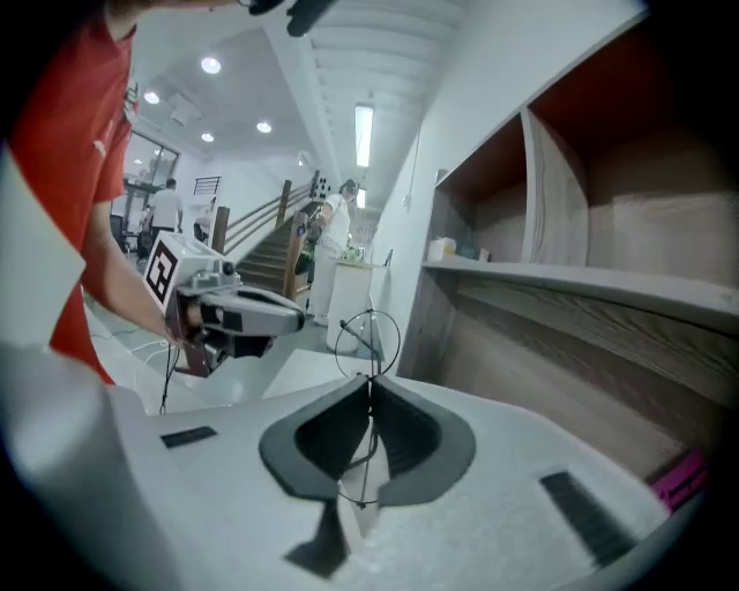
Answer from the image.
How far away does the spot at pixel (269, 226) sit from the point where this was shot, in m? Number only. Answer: 3.7
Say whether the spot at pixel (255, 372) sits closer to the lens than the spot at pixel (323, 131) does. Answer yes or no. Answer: Yes
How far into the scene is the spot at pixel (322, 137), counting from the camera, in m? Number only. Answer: 2.0
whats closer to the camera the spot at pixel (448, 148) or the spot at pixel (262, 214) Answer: spot at pixel (448, 148)
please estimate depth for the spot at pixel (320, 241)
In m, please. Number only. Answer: 1.7
